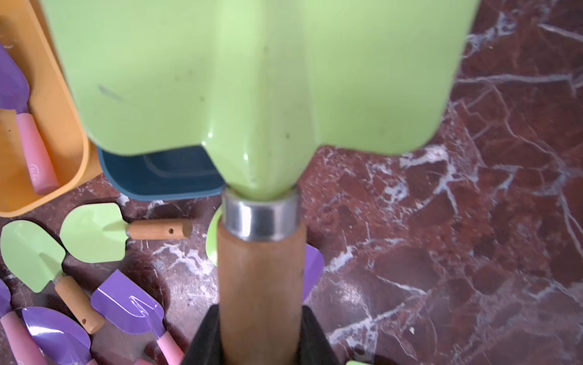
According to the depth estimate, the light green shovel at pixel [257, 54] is 5 cm from the camera.
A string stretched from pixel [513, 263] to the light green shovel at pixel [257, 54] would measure 40 cm.
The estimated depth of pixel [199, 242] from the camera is 33 cm.
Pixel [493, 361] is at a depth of 35 cm.
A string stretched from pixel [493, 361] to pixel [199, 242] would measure 38 cm.
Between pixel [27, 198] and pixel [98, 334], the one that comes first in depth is pixel [27, 198].
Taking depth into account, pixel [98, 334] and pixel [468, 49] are 58 cm apart.
